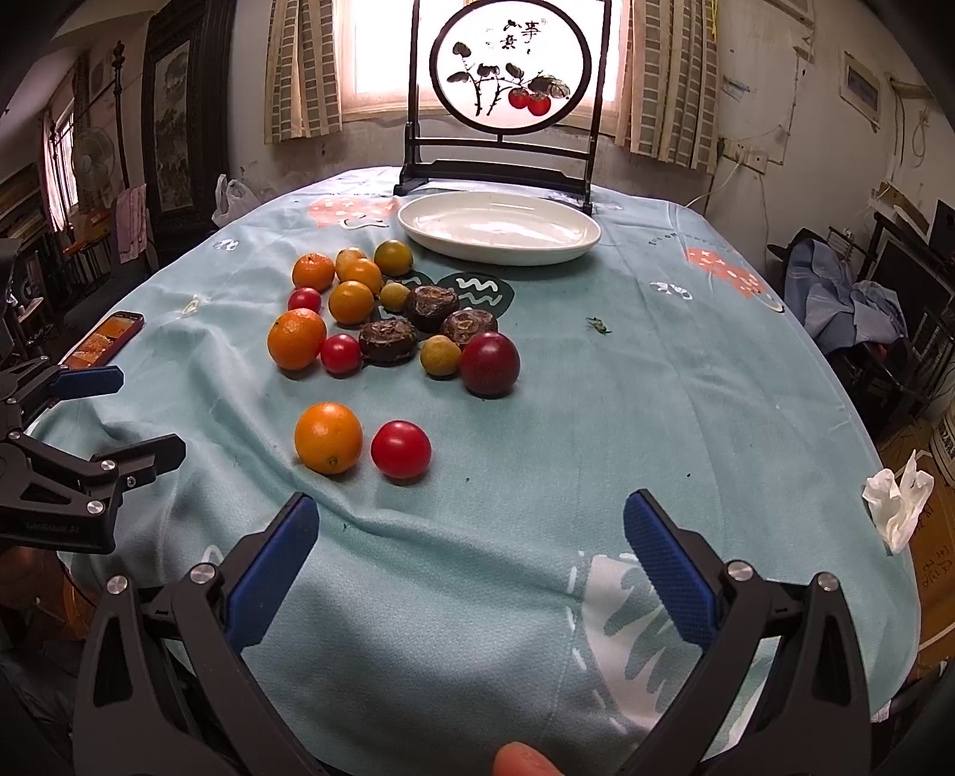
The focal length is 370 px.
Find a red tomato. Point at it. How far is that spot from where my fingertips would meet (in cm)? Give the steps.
Where the fingertips would meet: at (475, 491), depth ≈ 12.9 cm
Red tomato: at (399, 446), depth ≈ 17.8 cm
Ahead = object depth − fingertip depth = 17.8 − 12.9 = 4.9 cm
Right of the fingertips ≈ -3.7 cm
Down from the fingertips ≈ -0.9 cm
Total distance = √(ahead² + right² + down²) = √(4.9² + (-3.7)² + (-0.9)²) = 6.2 cm
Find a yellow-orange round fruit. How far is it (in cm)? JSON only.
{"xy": [326, 429], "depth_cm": 17.4}
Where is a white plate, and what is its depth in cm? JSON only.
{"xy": [489, 227], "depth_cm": 46.6}
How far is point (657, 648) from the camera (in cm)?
10.9
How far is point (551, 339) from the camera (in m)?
0.286
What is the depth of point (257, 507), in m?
0.153
